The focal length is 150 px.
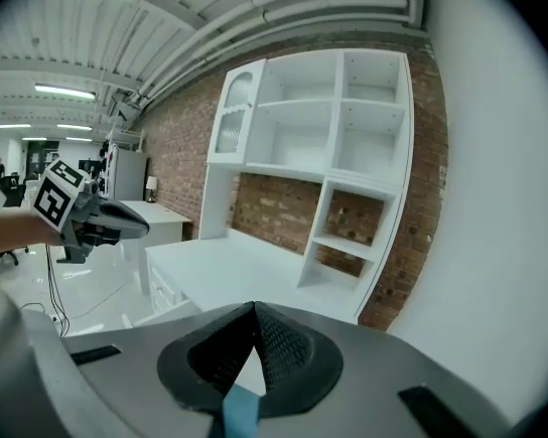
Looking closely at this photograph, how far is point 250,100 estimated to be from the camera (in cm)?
70.3

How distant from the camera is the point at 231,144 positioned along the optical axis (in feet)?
2.607

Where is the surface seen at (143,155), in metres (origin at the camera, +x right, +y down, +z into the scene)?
(-2.098, -1.091, 1.902)

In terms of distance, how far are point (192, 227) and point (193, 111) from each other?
4.453ft

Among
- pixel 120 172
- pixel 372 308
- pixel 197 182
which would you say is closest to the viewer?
pixel 372 308

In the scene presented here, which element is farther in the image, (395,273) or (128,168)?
(128,168)

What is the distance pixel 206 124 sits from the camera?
134.6 cm

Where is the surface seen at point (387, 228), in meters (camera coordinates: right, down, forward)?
(0.424, 0.028, 0.509)

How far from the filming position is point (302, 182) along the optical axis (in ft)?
3.107

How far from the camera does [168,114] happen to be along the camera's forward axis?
68.03 inches

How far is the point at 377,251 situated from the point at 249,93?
0.985 meters

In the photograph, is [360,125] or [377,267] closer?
[377,267]

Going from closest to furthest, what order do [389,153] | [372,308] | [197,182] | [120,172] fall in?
1. [389,153]
2. [372,308]
3. [197,182]
4. [120,172]

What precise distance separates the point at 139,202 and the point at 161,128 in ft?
3.988

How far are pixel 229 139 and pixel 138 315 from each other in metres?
1.582

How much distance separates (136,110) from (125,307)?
3729 mm

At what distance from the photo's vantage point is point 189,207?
1496mm

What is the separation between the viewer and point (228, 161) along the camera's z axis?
790 mm

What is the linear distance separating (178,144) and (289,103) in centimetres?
160.1

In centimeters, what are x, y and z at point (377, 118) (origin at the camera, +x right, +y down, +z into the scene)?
(46.2, -44.6, 55.4)

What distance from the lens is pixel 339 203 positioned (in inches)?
33.62

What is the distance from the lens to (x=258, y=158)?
84.5cm

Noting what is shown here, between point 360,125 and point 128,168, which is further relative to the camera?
point 128,168
